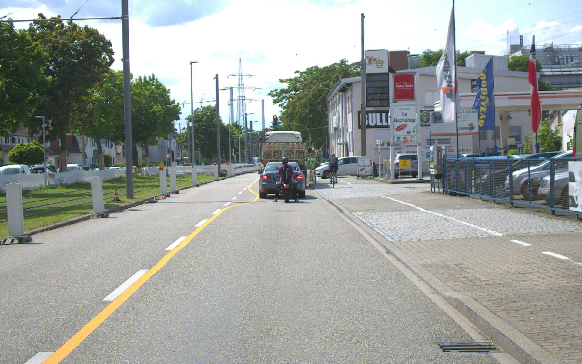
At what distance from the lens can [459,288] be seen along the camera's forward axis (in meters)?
12.2

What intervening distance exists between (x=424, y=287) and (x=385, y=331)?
3.31 meters

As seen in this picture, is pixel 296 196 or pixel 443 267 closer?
pixel 443 267

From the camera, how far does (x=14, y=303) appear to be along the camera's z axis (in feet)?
37.2

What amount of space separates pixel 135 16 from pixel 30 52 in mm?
16687

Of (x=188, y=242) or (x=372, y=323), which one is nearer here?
(x=372, y=323)

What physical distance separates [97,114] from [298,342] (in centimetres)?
7262

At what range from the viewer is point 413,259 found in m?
15.4

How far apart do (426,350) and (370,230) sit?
13.6m

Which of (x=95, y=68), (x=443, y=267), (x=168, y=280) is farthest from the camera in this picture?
(x=95, y=68)

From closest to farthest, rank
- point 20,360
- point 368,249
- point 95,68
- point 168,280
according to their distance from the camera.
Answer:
point 20,360, point 168,280, point 368,249, point 95,68

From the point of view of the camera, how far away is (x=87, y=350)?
837cm

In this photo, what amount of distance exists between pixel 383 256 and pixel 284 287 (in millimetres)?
4194

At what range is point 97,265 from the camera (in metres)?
15.2

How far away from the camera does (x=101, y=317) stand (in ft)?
32.5

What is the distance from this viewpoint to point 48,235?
2224 centimetres

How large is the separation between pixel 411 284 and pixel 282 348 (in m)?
4.68

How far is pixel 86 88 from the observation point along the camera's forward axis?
71523 millimetres

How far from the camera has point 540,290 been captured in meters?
11.4

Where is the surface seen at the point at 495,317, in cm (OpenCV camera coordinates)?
(189, 126, 949)

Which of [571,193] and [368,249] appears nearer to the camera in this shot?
[368,249]

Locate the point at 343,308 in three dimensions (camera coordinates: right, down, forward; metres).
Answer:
(0.57, 1.34, 10.82)

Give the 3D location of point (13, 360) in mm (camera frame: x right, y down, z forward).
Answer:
(-2122, 1395, 7992)
